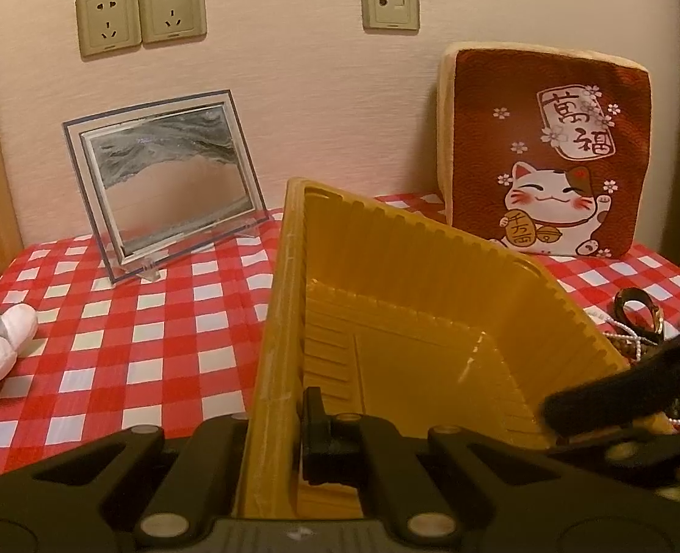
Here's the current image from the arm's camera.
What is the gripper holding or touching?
A yellow plastic bin
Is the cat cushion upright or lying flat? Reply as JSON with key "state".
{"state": "upright"}
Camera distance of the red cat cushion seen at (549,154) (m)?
Measured from the camera, the red cat cushion seen at (549,154) is 0.442 meters away.
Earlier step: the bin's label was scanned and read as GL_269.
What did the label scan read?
The label scan read GL_269.
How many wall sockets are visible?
There are three wall sockets visible.
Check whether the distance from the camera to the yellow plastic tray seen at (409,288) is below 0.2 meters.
Nope.
